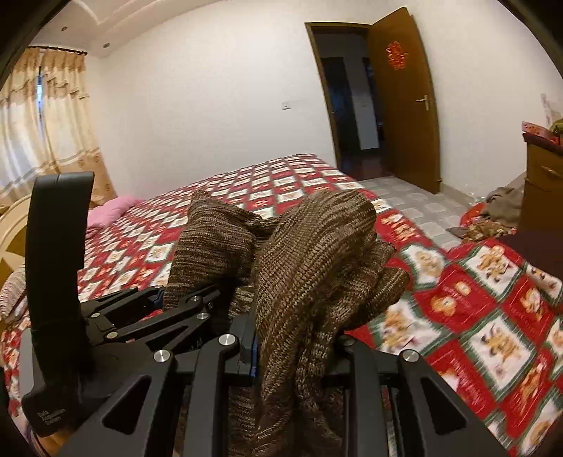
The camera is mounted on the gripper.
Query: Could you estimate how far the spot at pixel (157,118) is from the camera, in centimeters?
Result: 160 centimeters.
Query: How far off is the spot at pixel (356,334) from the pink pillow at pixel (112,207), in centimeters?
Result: 158 centimeters.
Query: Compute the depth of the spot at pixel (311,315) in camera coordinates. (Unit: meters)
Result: 0.08 meters.
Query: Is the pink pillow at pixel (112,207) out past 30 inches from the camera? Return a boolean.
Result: True
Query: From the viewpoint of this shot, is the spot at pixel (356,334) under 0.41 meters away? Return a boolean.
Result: True
